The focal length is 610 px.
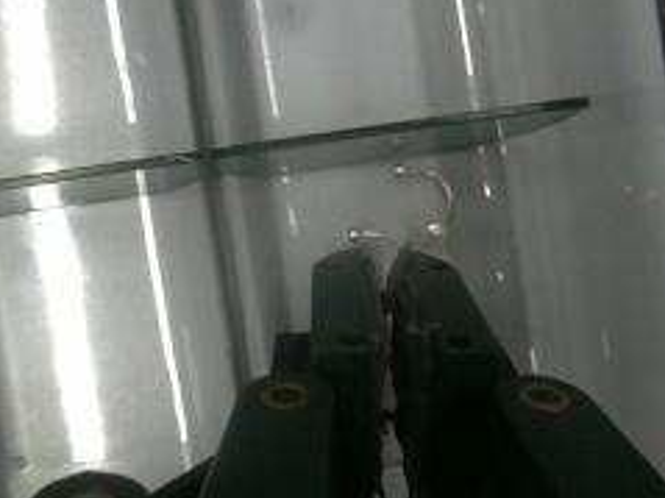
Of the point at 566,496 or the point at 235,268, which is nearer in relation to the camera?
the point at 566,496

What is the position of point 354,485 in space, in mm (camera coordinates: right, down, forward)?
(3, 30, 75)

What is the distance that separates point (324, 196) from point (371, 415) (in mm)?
50

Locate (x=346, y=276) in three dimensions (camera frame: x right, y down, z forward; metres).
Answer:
(0.002, 0.004, 0.088)

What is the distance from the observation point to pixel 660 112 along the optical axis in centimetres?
12.0

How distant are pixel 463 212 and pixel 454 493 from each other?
0.182ft

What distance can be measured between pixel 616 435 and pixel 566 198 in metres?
0.061

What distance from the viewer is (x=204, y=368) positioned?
111 mm

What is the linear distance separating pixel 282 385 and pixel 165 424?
0.162 feet

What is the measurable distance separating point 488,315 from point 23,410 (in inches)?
3.48

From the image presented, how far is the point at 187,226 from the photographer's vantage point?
0.364 feet

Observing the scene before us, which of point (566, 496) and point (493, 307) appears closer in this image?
point (566, 496)

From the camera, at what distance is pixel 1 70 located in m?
0.108

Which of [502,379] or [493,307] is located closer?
[502,379]

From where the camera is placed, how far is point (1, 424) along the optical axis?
0.354 ft

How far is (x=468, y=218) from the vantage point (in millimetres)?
116

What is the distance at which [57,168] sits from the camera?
109 millimetres

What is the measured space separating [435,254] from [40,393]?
78mm

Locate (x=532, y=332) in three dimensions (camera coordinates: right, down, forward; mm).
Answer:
(38, 16, 116)

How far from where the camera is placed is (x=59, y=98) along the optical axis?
0.109 metres

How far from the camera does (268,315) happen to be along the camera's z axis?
11.2 cm
